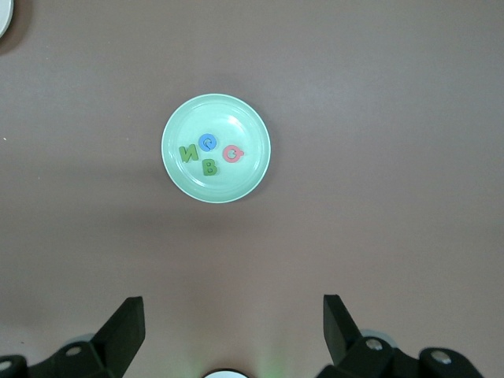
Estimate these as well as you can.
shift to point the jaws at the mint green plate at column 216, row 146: left 6 cm, up 9 cm
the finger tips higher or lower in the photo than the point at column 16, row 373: higher
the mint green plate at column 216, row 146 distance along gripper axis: 42 cm
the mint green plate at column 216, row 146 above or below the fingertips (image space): above
